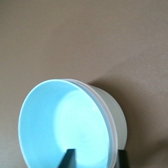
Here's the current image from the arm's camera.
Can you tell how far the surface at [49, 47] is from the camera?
30.2 cm
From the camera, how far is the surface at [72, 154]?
15.0 cm
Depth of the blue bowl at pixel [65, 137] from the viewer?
26.5 cm
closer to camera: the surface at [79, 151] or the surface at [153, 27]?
the surface at [153, 27]
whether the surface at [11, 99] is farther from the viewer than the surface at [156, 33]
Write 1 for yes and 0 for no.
1
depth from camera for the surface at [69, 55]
27.9 cm
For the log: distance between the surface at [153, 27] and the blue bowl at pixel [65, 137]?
17.2 cm
